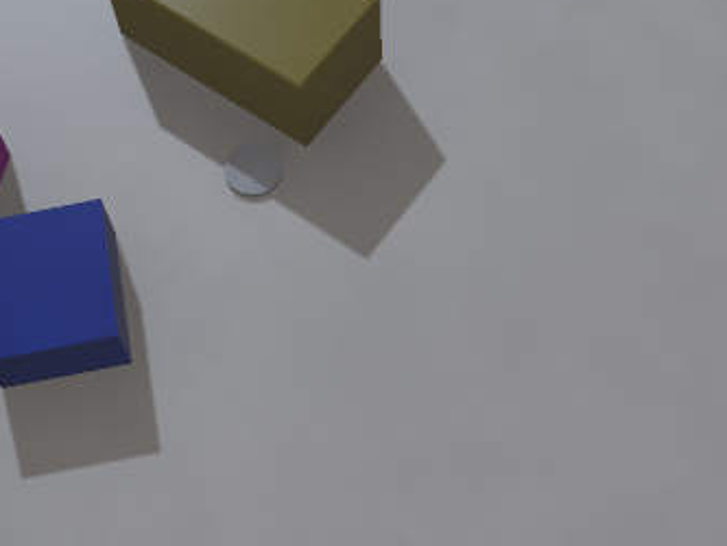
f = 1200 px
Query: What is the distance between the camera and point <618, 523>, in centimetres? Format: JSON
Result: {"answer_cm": 34.2}
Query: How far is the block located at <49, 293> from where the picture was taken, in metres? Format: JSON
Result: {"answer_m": 0.349}
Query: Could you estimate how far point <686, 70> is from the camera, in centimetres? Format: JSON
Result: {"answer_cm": 40.6}
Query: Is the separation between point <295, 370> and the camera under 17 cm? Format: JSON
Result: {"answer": false}
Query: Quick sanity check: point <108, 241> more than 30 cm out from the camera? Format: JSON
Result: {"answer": true}
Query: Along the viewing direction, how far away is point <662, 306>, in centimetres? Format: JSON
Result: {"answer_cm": 37.0}
